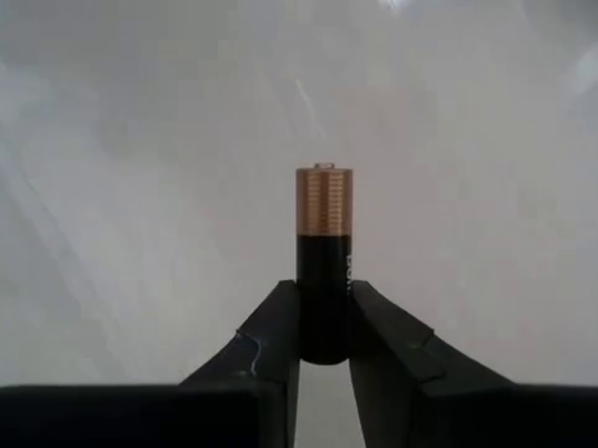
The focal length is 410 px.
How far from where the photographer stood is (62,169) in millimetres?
176

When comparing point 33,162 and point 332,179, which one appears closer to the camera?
point 332,179

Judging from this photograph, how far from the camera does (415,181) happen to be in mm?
176

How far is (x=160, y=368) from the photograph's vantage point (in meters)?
0.148

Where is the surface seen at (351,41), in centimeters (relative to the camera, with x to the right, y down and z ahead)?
(2.6, -9.1, 20.2)

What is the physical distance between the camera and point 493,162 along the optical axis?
180 mm

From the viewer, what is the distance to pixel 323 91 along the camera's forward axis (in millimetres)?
192

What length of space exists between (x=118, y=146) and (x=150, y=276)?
64 millimetres

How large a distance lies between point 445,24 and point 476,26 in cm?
1.6

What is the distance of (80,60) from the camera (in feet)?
0.647

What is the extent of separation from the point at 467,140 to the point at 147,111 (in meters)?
0.147

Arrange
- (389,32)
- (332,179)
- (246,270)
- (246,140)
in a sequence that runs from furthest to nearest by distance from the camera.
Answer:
(389,32), (246,140), (246,270), (332,179)

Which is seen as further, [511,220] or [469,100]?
[469,100]

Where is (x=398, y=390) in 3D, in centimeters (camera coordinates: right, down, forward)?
(1.6, 2.7, 6.6)

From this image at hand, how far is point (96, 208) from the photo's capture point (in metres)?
0.170

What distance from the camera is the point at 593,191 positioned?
17.6cm

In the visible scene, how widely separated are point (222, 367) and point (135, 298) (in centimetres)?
11.1

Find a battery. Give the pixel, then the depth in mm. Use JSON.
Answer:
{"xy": [324, 230], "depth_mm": 95}
